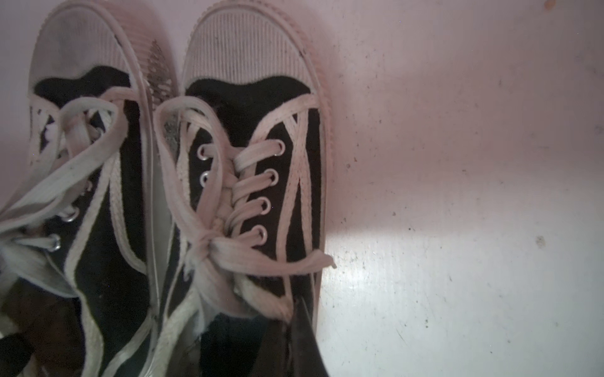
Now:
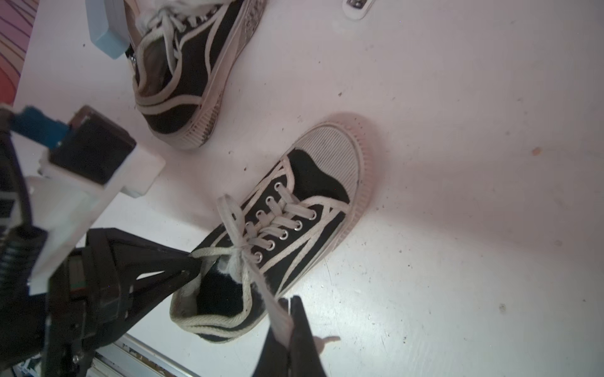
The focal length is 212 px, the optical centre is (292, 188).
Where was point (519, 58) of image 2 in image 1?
out of view
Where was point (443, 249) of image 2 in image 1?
[448, 193]
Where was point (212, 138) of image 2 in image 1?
hidden
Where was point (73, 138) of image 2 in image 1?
moved
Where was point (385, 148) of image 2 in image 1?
[334, 76]
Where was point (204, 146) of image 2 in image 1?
hidden
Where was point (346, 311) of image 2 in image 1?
[345, 316]
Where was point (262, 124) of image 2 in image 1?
hidden
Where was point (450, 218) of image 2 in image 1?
[449, 146]
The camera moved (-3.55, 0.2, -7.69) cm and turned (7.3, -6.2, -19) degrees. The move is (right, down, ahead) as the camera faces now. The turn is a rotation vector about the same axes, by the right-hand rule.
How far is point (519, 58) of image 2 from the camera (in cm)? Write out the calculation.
Match in image 1: out of view, so can't triangulate
Depth by eye ≈ 20.2 cm
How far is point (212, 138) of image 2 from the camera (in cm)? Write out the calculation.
Match in image 1: hidden, so can't triangulate
Depth by eye ≈ 27.8 cm
